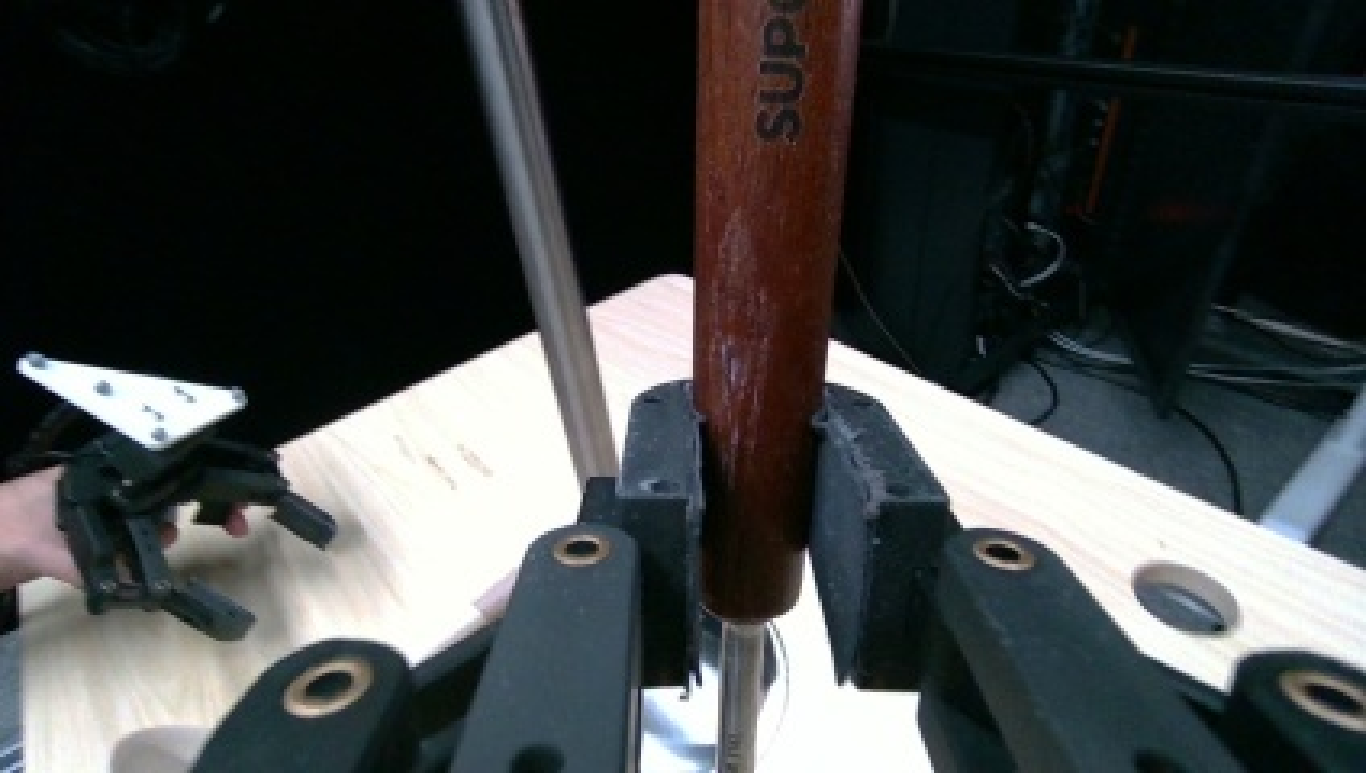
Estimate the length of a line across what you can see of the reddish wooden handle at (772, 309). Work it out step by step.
True size ≈ 1.6 cm
Edge pixels: (698, 308), (830, 311)
Apparent size = sqrt((830 - 698)^2 + (311 - 308)^2) = 132 px
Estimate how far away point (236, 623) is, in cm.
37.1
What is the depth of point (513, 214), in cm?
22.2
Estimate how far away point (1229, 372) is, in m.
1.606
